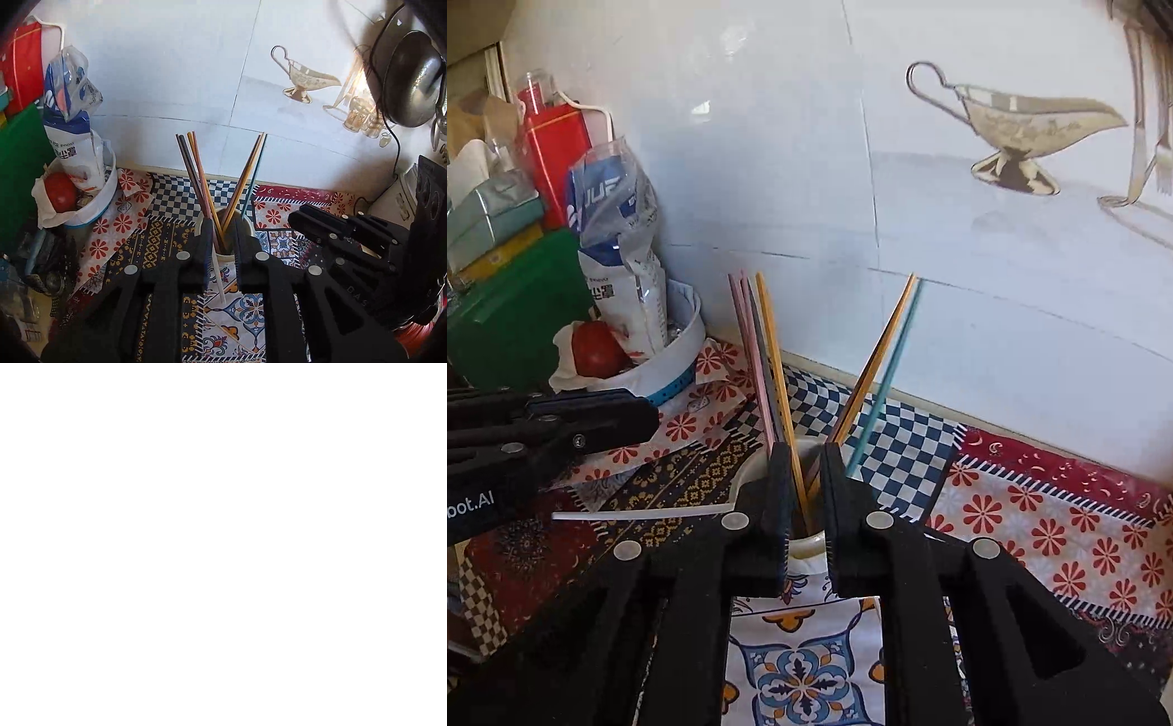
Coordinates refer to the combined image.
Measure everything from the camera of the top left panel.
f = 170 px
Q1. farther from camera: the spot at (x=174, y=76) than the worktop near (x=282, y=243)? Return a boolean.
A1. False

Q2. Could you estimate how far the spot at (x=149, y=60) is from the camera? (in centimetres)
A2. About 19.5 cm

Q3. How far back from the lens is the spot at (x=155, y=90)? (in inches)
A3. About 9.3 in

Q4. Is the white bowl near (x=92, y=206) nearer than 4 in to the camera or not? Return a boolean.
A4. False

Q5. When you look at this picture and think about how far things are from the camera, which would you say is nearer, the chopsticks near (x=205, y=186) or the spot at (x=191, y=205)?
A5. The chopsticks near (x=205, y=186)

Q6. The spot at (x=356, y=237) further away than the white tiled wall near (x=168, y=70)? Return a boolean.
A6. False

